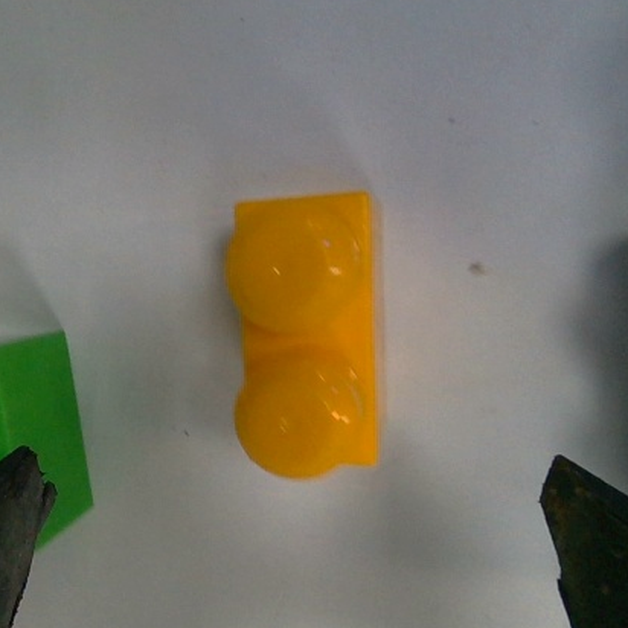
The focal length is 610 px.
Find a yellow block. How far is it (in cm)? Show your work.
Location: (301, 253)
Opposite edges: (297, 199), (308, 476)
Apparent span = √((308 − 297)² + (476 − 199)²) = 277 px
Real span ≈ 6.2 cm
Distance = focal length × real span ÷ apparent span = 610 × 6.2 ÷ 277 = 13.7 cm
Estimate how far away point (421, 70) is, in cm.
16.1
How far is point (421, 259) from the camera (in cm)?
17.0
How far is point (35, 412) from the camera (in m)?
0.194
